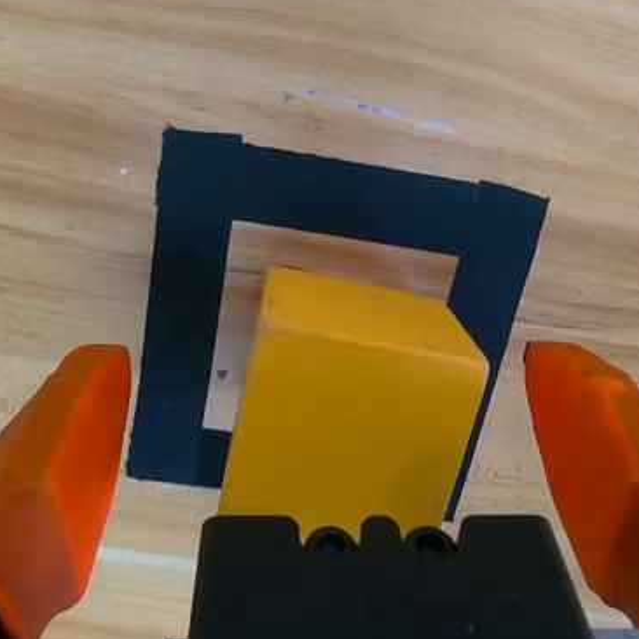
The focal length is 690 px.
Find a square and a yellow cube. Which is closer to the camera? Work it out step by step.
Square: pixel (184, 297), depth: about 18.9 cm
Yellow cube: pixel (346, 393), depth: about 11.1 cm
Comparison: 11.1 < 18.9
Closer to the camera: yellow cube
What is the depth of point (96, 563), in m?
0.217
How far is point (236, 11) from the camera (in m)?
0.166
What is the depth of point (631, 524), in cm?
10.5
